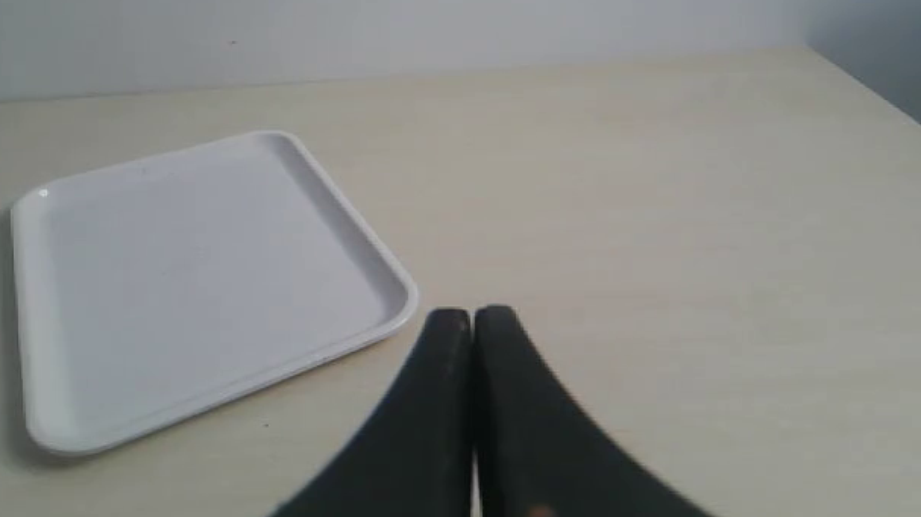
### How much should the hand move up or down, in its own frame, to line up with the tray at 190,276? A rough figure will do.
Shift 0.15 meters down.

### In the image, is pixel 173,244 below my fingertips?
No.

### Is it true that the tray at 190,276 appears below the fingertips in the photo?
No.

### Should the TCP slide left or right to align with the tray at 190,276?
That's left.

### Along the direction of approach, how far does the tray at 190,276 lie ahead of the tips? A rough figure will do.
Around 0.30 meters to go.

